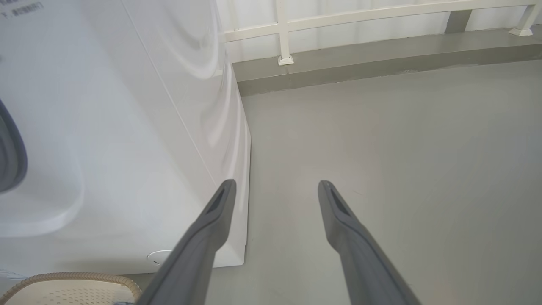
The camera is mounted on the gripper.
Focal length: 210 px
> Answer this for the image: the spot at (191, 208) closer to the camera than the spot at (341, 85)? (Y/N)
Y
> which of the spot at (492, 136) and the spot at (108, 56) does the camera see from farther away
the spot at (492, 136)
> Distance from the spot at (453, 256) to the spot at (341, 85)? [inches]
27.9 inches
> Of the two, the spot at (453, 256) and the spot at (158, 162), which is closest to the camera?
the spot at (158, 162)
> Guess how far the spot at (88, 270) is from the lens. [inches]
14.4 inches
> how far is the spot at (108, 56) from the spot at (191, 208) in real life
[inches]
6.8 inches
